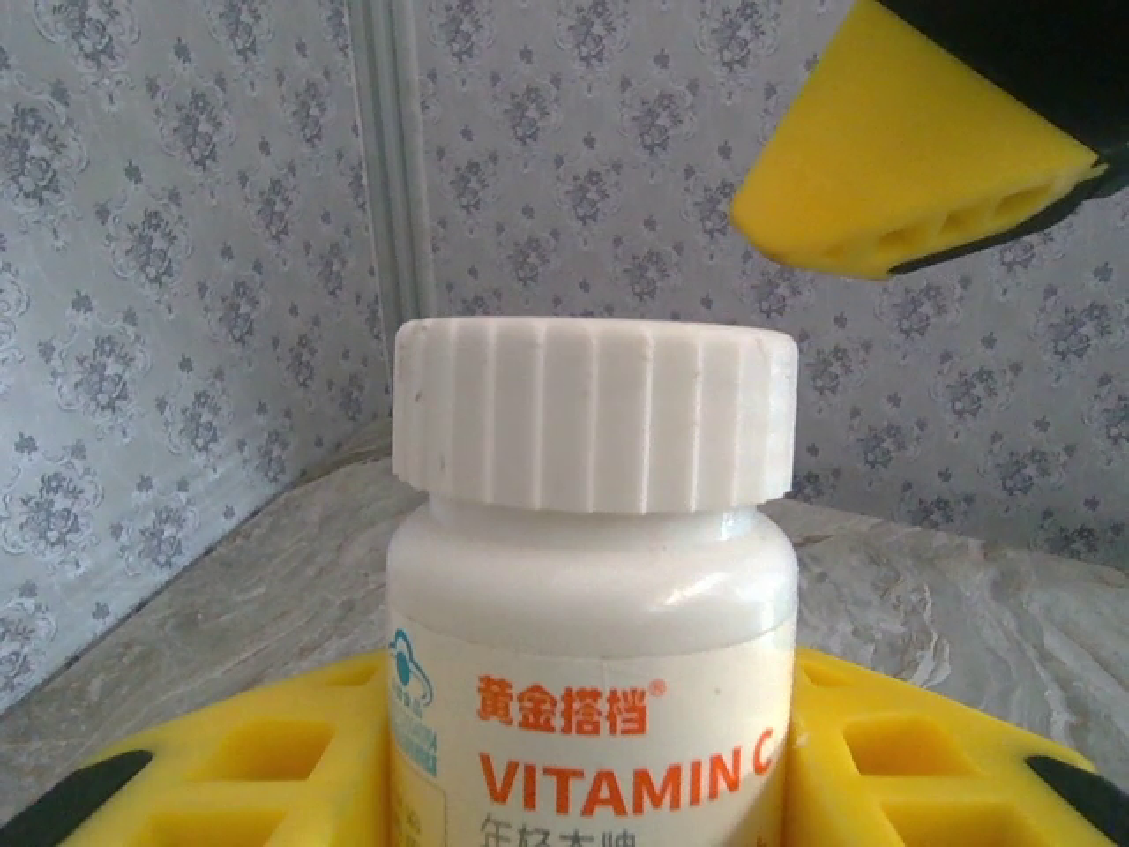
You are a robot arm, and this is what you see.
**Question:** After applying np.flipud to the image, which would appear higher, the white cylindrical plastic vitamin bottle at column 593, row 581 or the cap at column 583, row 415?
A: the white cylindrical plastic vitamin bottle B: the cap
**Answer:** A

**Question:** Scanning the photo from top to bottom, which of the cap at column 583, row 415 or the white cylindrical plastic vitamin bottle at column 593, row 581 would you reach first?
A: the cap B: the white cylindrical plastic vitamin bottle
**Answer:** A

